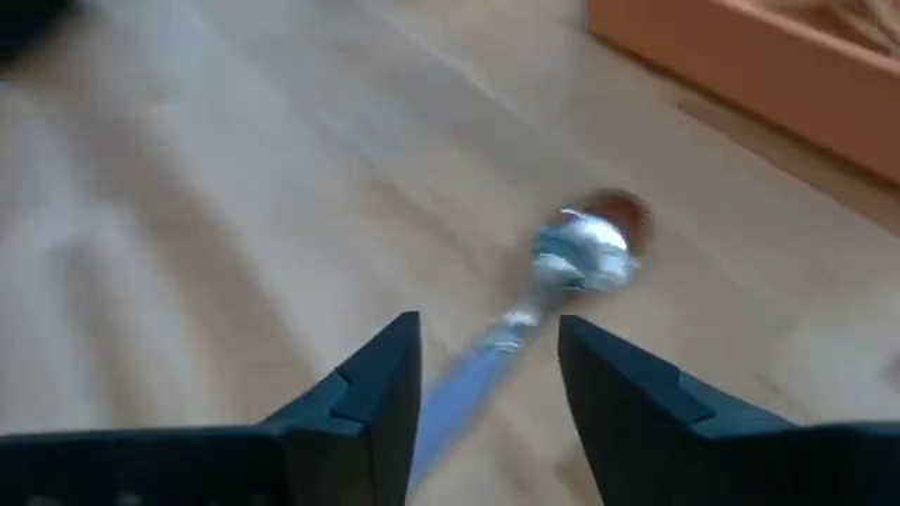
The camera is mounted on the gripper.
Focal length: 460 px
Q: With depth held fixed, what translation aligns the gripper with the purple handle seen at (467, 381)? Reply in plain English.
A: 8 millimeters to the left and 42 millimeters down, roughly.
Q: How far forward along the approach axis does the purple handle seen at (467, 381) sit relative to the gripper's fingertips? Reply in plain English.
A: 36 millimeters along the approach axis.
